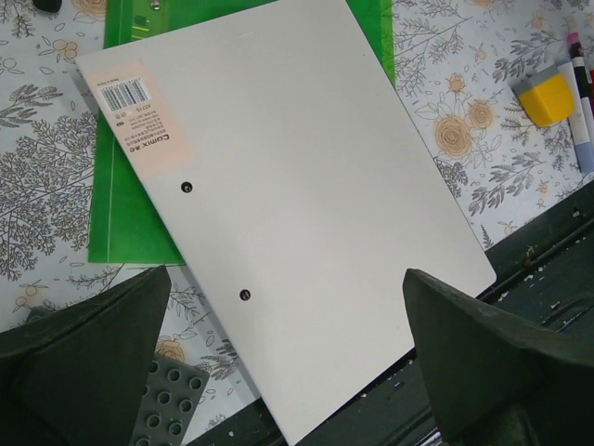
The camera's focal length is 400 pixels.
(1) If you push the dark grey studded baseplate sideways from its right side, as seen from the camera, does it move away from the gripper or toward the gripper?
Solution: away from the gripper
(2) After rotating the photo 90 degrees clockwise, is the dark grey studded baseplate higher or lower than the white folder?
Solution: higher
(3) If each object's y is its pixel distance from the top edge of the image, which is farther from zero, the dark grey studded baseplate or the white folder?
Solution: the dark grey studded baseplate
(4) Using screen coordinates where y increases downward, is the dy needed to move a cursor from the white folder to the dark grey studded baseplate positive or negative?
Solution: positive
